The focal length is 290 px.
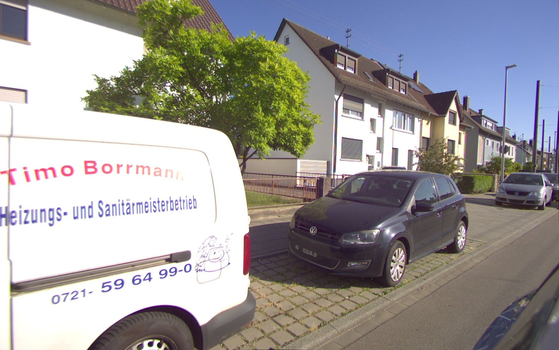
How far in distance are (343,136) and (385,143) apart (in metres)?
4.96

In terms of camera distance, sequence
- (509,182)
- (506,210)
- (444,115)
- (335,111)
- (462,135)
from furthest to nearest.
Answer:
1. (462,135)
2. (444,115)
3. (335,111)
4. (509,182)
5. (506,210)

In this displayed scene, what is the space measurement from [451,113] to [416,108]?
5.28 meters

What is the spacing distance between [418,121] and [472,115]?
19.0 m

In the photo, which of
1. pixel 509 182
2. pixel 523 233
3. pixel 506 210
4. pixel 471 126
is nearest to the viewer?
pixel 523 233

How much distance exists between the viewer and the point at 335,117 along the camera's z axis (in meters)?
17.8

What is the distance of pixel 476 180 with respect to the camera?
17264 mm

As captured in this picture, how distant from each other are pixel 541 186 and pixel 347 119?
32.6 feet

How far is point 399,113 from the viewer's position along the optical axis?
22953mm

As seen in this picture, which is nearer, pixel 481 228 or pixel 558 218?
pixel 481 228

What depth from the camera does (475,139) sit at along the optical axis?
3728 centimetres

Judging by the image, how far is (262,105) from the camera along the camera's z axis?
6.28 metres

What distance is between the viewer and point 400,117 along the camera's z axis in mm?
26537

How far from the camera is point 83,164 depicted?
5.15 feet

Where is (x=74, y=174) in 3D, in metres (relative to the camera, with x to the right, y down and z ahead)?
(-1.06, 0.02, 1.52)

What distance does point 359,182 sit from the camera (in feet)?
16.0

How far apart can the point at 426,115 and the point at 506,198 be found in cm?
1545

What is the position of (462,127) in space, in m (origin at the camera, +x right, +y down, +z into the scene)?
(20.54, -4.65, 31.83)

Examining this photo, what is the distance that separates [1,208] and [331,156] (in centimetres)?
1726

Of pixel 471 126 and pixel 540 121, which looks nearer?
pixel 540 121

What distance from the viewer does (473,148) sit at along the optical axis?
123 ft

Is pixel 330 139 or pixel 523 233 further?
pixel 330 139

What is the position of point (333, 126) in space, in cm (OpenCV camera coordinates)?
(357, -270, 1779)
